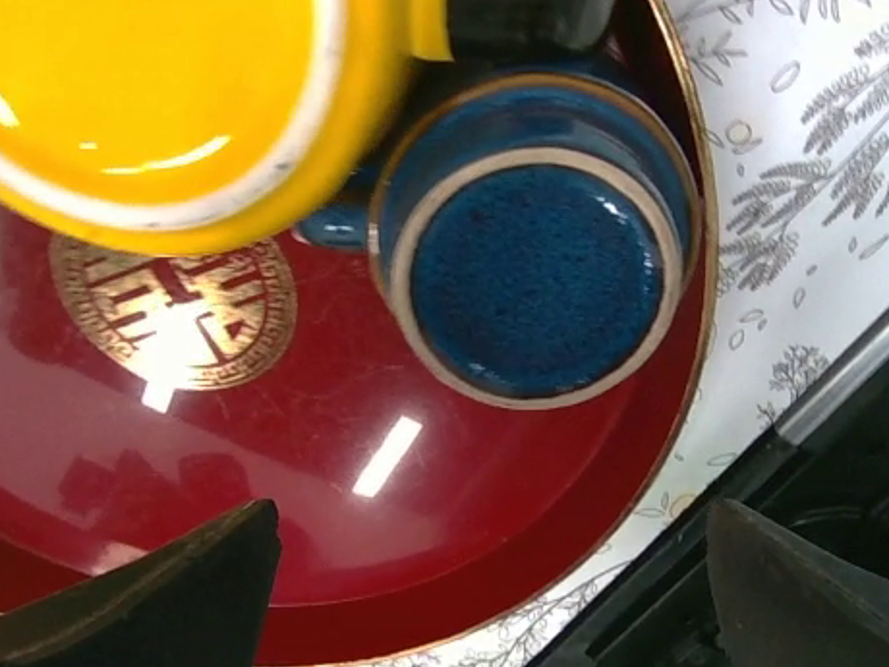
Question: To touch the blue mug at (536, 238) and then the yellow mug at (111, 84), should the gripper travel to the left or right?
A. right
B. left
Answer: B

Question: From the camera's view, which side of the yellow mug at (111, 84) should you push, right or left, to slide it away from the blue mug at (536, 238)?
A. left
B. right
Answer: B

Question: If someone accidentally deleted half the image and the part of the red tray at (227, 470) vanished, which half went, right or left?
A. right
B. left
Answer: B

Question: To look directly at the red tray at (227, 470), should a person facing the camera head-on turn right or left?
A. left
B. right
Answer: B

